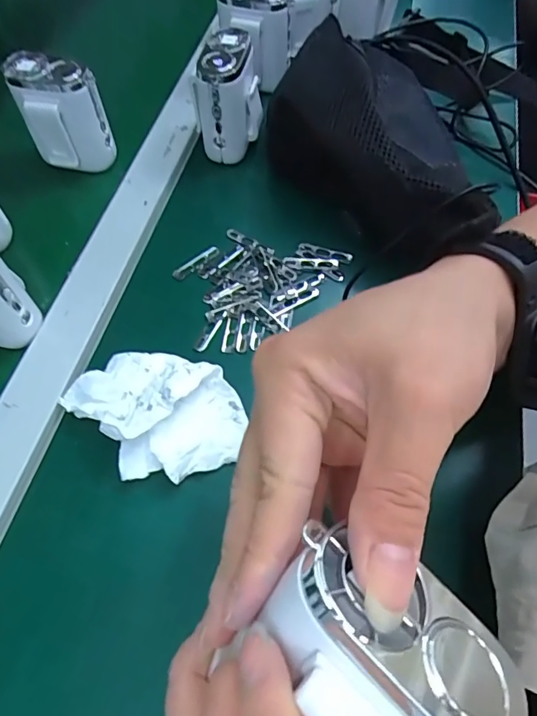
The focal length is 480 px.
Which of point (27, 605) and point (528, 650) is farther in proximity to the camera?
point (27, 605)

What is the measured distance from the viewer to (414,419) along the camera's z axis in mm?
131

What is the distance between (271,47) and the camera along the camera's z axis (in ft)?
1.474

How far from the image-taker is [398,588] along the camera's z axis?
0.402ft

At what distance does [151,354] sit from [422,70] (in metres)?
0.345

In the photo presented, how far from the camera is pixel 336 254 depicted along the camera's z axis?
382mm

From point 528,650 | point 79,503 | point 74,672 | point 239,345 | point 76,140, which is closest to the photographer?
point 528,650

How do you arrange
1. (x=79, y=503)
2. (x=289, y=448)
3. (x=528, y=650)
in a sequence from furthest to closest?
(x=79, y=503) → (x=528, y=650) → (x=289, y=448)

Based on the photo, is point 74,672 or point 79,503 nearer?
point 74,672

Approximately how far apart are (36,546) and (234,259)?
240 millimetres

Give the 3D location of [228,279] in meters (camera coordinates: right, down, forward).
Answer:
(-0.031, -0.061, 0.369)

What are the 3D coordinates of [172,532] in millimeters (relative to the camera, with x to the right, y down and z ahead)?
(-61, 111, 303)

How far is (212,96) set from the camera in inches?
15.01

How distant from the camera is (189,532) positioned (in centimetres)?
30.4

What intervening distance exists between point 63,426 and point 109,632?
0.125 meters

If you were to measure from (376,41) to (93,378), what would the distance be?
15.31 inches

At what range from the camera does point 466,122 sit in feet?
1.468

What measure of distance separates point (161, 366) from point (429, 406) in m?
0.219

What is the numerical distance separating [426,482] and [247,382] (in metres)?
0.204

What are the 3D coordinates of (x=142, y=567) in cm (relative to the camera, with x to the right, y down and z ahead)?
(-7.8, 12.9, 29.3)

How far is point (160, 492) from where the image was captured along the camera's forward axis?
1.011 ft

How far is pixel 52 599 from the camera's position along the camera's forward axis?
0.905ft

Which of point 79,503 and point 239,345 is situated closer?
point 79,503
